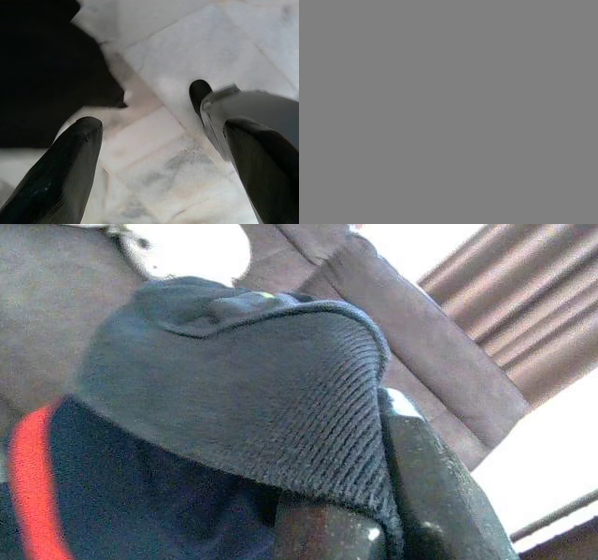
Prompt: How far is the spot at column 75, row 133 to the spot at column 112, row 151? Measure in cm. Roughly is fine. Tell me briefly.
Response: Best guess: 60 centimeters.

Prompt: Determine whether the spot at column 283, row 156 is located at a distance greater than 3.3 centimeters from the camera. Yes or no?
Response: yes

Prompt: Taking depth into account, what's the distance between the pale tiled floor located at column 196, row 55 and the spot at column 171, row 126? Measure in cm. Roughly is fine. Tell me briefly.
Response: 24 centimeters

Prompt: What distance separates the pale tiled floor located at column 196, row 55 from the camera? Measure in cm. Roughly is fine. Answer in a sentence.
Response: That's 59 centimeters.

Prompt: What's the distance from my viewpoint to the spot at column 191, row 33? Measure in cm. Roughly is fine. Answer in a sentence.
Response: The camera is 59 centimeters from the spot at column 191, row 33.

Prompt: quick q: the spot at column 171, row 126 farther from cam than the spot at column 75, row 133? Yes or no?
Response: yes

